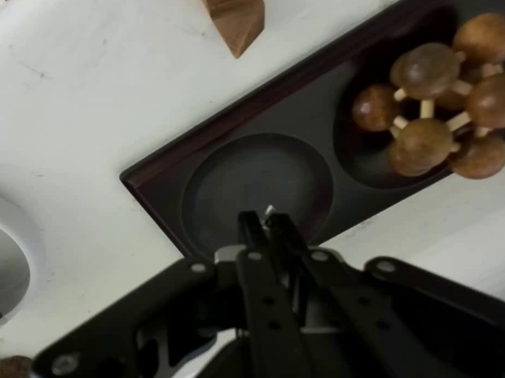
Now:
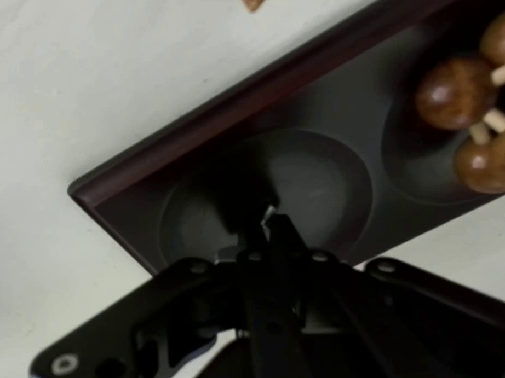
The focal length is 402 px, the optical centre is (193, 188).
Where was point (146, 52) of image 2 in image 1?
[172, 84]
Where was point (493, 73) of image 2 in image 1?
[394, 93]
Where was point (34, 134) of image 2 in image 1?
[99, 139]
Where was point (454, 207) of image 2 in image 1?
[398, 193]
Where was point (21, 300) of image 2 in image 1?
[78, 267]
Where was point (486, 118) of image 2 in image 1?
[395, 121]
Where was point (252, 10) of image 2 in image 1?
[236, 57]
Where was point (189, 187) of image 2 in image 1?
[201, 175]
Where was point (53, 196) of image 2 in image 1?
[109, 182]
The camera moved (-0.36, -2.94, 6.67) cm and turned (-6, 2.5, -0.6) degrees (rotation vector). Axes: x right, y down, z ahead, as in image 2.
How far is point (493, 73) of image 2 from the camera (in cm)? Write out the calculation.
Same point in image 1: (394, 93)
Lens distortion: small
Without the rotation = (394, 93) rotated by (6, -2.5, 0.6) degrees = (379, 52)
Disparity in x = 379 − 493 = -114 px
Pixels from centre = 379 − 193 = 186 px
Depth = (focal length × move right − pixels from centre × move ahead) ÷ disparity = (402 × (-0.36) − 186 × 6.67) ÷ (-114) = (-144.72 − 1240.62) ÷ (-114) = -1385.34 ÷ (-114) = 12.2 cm
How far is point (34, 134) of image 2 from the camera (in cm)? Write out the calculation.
Same point in image 1: (99, 139)
Lens distortion: small
Without the rotation = (99, 139) rotated by (6, -2.5, 0.6) degrees = (79, 94)
Disparity in x = 79 − 34 = 45 px
Pixels from centre = 79 − 193 = -114 px
Depth = (focal length × move right − pixels from centre × move ahead) ÷ disparity = (402 × (-0.36) − (-114) × 6.67) ÷ 45 = (-144.72 − (-760.38)) ÷ 45 = 615.66 ÷ 45 = 13.7 cm
